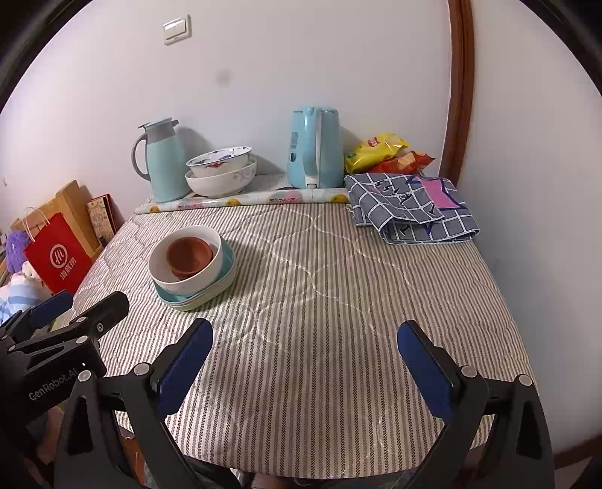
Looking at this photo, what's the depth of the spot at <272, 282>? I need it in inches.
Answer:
It's 14.2 inches away.
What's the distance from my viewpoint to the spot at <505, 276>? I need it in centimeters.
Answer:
Maybe 41.6 centimeters.
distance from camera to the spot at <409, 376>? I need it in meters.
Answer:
Roughly 0.237 meters from the viewpoint.
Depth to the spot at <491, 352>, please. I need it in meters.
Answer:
0.238 meters from the camera.
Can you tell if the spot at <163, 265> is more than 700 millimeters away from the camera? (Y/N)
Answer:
N
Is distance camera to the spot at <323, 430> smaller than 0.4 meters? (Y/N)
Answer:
Y
